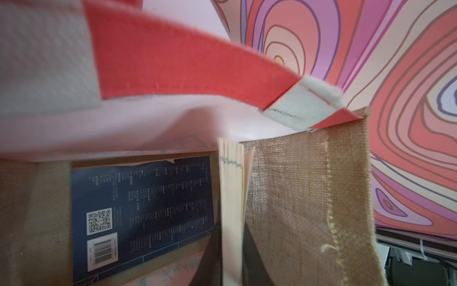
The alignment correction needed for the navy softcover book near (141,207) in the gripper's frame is 5 inches left and 4 inches down.
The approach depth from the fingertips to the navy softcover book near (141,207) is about 4 inches.
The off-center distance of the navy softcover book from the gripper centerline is 5 inches left.
